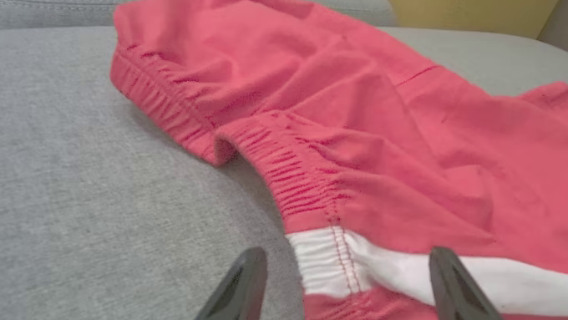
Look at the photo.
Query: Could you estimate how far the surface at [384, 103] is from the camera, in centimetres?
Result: The surface at [384, 103] sits about 18.1cm away.
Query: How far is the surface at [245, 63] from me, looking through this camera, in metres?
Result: It's 0.206m away.
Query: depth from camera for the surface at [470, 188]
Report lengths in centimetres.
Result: The camera is 16.6cm from the surface at [470, 188].
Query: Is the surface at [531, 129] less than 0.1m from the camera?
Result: No
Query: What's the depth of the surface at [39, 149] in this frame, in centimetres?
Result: It's about 18.1cm away.
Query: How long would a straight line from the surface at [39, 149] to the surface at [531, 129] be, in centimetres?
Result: Close to 26.1cm.
